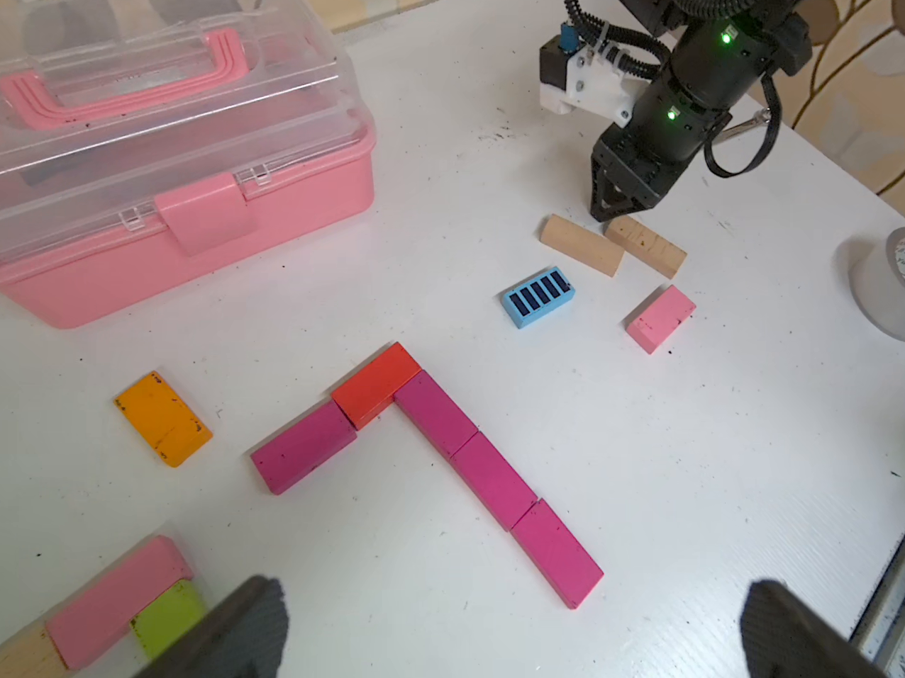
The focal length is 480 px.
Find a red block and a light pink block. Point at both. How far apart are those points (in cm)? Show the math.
Red block: pixel (376, 386), depth ≈ 33.5 cm
Light pink block: pixel (117, 602), depth ≈ 25.8 cm
Offset in the image plane ≈ 15.7 cm
Depth offset = 33.5 − 25.8 = 7.7 cm
Total distance = √(offset in the image plane² + depth offset²) = √(15.7² + 7.7²) = 17.5 cm
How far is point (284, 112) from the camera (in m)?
0.32
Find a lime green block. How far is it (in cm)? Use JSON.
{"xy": [168, 616], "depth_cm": 25.8}
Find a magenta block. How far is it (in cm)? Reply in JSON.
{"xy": [303, 448], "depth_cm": 30.9}
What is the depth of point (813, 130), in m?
0.61
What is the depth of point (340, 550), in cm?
29.7
